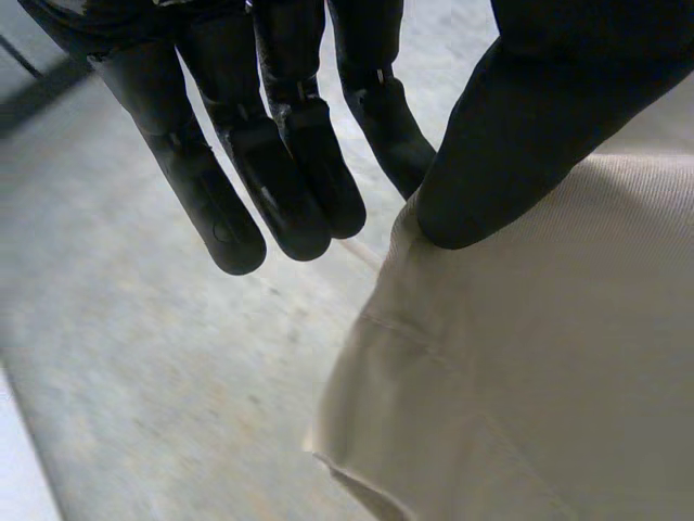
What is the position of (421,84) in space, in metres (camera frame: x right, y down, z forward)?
(0.145, -0.358, 0.843)

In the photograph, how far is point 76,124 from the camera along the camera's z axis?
3.490ft

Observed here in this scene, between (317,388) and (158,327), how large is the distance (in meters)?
0.30

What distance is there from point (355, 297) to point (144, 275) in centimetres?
40.2

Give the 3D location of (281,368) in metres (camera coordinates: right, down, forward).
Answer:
(-0.097, 0.152, 0.621)

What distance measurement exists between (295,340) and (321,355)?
0.05 meters

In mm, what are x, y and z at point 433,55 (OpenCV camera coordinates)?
(176, -431, 875)

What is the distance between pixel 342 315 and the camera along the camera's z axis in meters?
0.64

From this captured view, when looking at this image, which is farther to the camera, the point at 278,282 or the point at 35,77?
the point at 35,77

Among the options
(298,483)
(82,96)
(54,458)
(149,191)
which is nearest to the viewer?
(298,483)

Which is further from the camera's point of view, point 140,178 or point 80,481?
point 140,178

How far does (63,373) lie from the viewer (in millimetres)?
714

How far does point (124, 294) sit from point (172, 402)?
240 millimetres

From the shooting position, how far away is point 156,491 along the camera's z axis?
0.58 metres

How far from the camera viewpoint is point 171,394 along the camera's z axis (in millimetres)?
646

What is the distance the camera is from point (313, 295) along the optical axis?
2.192 ft

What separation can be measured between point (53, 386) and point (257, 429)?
38.8 cm

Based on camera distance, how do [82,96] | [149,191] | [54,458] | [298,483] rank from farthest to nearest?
[82,96] > [149,191] > [54,458] > [298,483]

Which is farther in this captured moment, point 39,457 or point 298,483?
point 39,457

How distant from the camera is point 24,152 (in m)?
1.06

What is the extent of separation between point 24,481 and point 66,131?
814 mm

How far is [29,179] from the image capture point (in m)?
1.00

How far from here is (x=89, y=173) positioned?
95.9 cm
